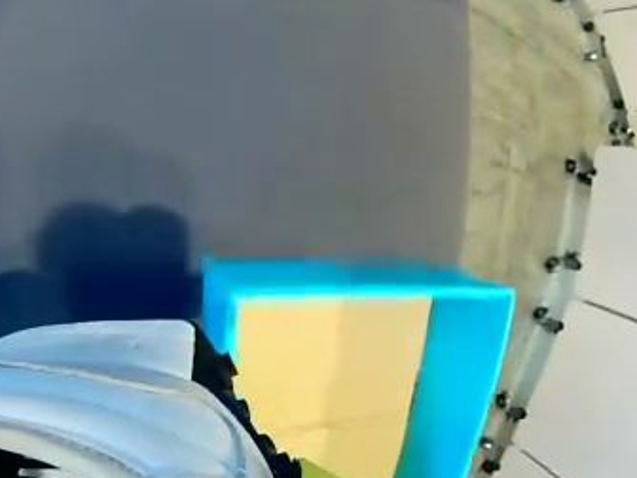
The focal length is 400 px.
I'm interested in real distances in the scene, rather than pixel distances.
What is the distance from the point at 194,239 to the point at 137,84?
17.4 centimetres

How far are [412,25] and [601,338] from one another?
1760 millimetres

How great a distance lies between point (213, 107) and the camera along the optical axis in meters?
0.39

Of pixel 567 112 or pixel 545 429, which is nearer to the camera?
pixel 545 429

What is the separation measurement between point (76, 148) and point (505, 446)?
89.71 inches

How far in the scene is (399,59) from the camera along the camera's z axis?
462mm

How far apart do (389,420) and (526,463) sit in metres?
1.73

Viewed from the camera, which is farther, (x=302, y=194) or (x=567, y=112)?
(x=567, y=112)

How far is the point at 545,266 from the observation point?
5.900 ft

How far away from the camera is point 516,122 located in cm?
160.5

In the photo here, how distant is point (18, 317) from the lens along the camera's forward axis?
0.33 meters

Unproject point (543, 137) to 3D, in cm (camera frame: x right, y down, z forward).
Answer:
(108.8, -53.5, 168.5)

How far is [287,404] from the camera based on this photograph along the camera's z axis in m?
0.45

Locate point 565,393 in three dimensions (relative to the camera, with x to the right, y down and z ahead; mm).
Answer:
(1255, 684, 1599)

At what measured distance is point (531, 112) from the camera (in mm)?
1640

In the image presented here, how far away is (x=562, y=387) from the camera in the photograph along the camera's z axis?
1.63m

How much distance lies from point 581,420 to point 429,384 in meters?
1.59

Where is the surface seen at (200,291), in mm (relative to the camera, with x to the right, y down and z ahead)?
(-124, 53, 403)

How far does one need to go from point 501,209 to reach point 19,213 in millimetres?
1700

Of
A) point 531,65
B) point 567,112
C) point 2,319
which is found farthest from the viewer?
point 567,112

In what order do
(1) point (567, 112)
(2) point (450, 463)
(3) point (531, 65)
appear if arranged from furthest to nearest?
1. (1) point (567, 112)
2. (3) point (531, 65)
3. (2) point (450, 463)

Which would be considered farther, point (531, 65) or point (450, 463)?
point (531, 65)

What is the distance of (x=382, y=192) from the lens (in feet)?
1.55
